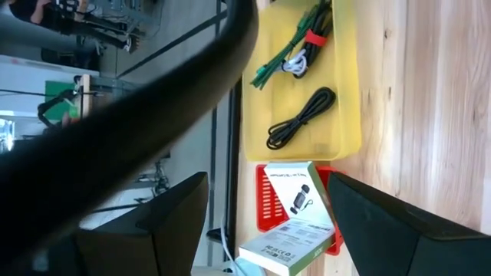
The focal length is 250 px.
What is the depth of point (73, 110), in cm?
266.6
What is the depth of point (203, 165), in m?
2.310
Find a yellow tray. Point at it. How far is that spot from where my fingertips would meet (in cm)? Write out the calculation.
Where the fingertips would meet: pixel (270, 183), depth ≈ 11.0 cm
Yellow tray: pixel (326, 139), depth ≈ 39.0 cm
Ahead = object depth − fingertip depth = 39.0 − 11.0 = 28.0 cm
Right of the fingertips ≈ 11.4 cm
Down from the fingertips ≈ -2.1 cm
Distance = √(ahead² + right² + down²) = √(28.0² + 11.4² + (-2.1)²) = 30.3 cm
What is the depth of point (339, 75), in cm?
30.8
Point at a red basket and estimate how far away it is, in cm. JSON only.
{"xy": [271, 214], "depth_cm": 42.6}
